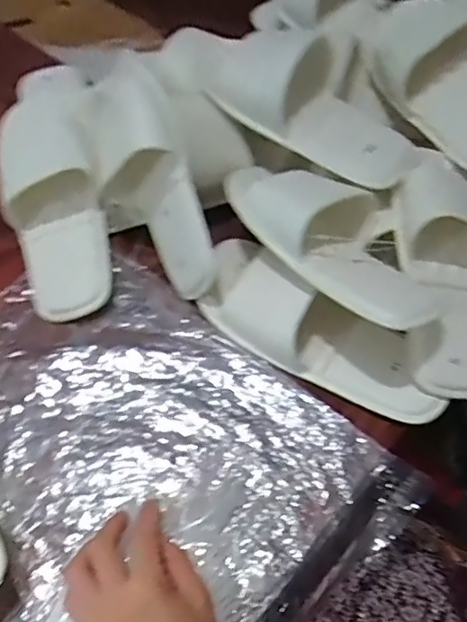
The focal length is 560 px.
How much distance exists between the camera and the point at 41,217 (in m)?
0.57

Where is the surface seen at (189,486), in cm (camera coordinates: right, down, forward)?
(-3.6, 14.4, 44.4)

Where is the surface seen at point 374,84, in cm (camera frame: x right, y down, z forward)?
(15.1, -24.0, 64.9)

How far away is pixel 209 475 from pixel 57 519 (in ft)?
0.41

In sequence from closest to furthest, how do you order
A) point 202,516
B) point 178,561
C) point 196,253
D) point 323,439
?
1. point 178,561
2. point 202,516
3. point 323,439
4. point 196,253

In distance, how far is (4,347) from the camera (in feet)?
1.70

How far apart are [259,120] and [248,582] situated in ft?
1.33

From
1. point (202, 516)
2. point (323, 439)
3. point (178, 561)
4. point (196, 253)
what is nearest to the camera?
point (178, 561)

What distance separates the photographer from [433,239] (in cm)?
48.9

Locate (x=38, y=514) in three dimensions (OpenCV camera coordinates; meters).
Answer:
(-0.156, 0.163, 0.428)

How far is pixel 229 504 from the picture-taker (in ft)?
1.43

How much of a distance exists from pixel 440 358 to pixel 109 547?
0.999 feet

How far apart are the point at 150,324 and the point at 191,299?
0.05 meters

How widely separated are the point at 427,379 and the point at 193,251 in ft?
0.77

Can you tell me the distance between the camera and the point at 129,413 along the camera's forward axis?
487 millimetres

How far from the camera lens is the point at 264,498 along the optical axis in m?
0.44

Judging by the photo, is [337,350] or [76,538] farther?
[337,350]

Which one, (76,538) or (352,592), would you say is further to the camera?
(352,592)

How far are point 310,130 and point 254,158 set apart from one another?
71mm

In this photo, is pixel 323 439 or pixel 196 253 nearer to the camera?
pixel 323 439

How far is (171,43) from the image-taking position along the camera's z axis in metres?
0.74

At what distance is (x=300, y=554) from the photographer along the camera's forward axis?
41.2cm

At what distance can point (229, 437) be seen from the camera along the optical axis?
0.47 meters
